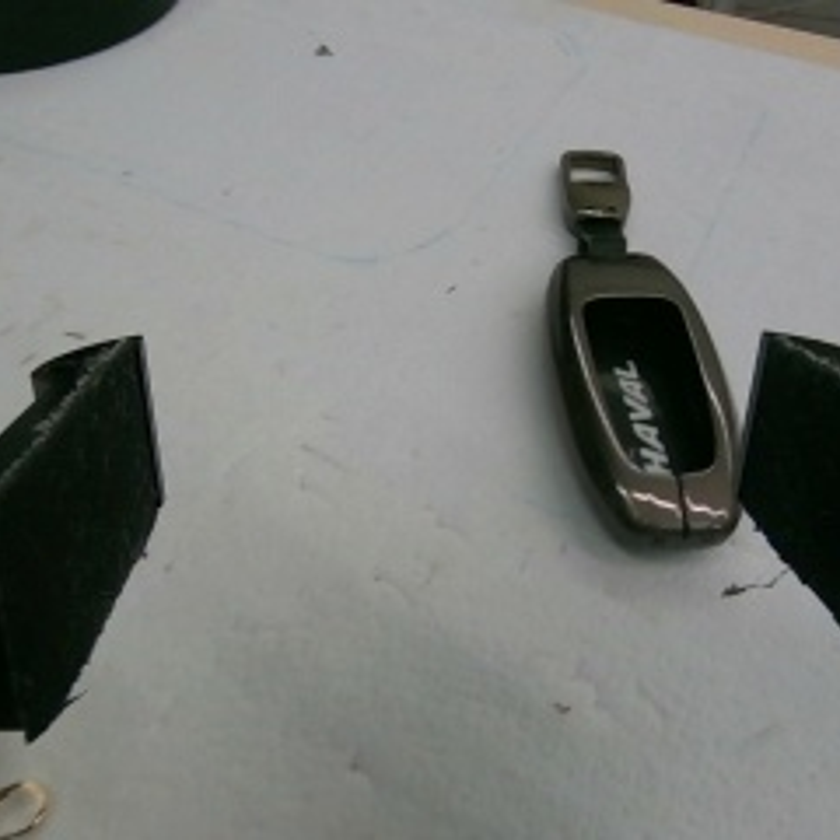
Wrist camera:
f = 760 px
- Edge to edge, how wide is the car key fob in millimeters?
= 38
